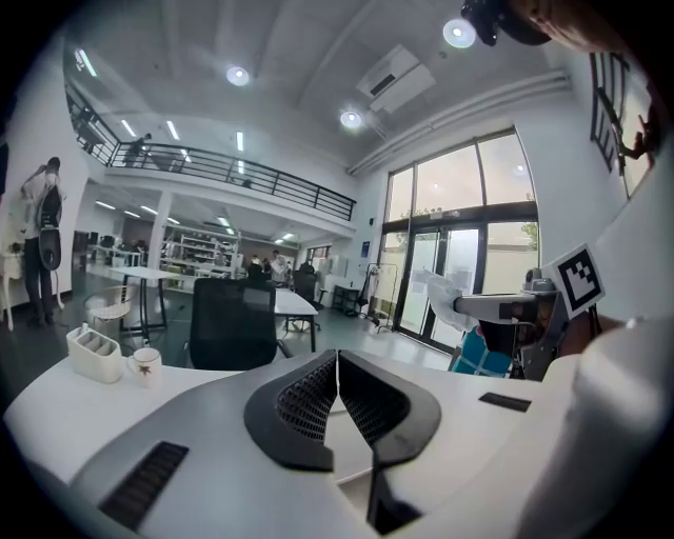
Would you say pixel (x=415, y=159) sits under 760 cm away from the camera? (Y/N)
Y
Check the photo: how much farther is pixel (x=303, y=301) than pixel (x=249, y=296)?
~95 cm
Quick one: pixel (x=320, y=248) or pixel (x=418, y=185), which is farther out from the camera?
pixel (x=320, y=248)
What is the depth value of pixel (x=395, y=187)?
~401 cm
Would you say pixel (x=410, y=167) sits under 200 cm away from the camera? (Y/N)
N
